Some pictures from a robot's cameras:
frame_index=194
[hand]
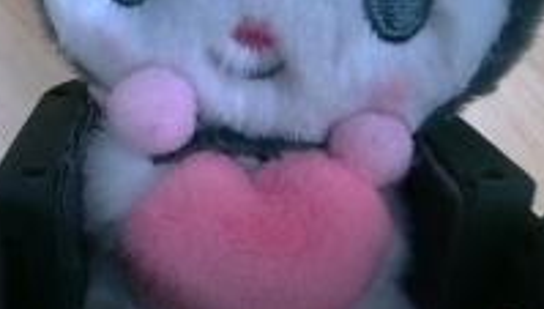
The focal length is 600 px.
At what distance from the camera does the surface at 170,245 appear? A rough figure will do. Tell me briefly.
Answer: The surface at 170,245 is at a depth of 3 inches.
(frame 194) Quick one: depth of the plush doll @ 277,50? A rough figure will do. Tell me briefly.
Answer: The plush doll @ 277,50 is at a depth of 3 inches.
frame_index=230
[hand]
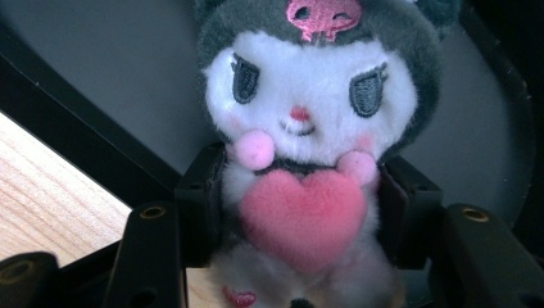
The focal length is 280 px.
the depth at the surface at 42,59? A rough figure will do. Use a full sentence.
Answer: From the viewpoint of this photo, the surface at 42,59 is 4 inches away.
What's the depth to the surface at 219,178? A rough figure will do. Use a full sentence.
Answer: The distance between the lens and the surface at 219,178 is 3 inches.
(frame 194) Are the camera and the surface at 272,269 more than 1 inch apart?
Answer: Yes.
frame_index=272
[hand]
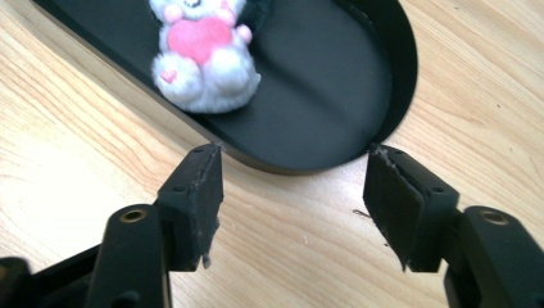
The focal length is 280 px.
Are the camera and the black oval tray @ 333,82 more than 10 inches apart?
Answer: No.
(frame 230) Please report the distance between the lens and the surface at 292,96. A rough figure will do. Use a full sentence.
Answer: The distance from the camera to the surface at 292,96 is 3 inches.
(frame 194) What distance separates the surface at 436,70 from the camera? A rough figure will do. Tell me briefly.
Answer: The surface at 436,70 sits 3 inches from the camera.
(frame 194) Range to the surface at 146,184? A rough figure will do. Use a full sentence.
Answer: The surface at 146,184 has a depth from the camera of 3 inches.
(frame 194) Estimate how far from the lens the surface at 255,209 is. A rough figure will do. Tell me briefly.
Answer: The surface at 255,209 is at a depth of 3 inches.
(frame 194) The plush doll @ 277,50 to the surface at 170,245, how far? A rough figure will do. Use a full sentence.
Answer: A straight line from the plush doll @ 277,50 to the surface at 170,245 would be 1 inch long.
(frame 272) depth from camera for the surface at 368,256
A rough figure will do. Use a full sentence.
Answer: The surface at 368,256 has a depth from the camera of 7 inches.
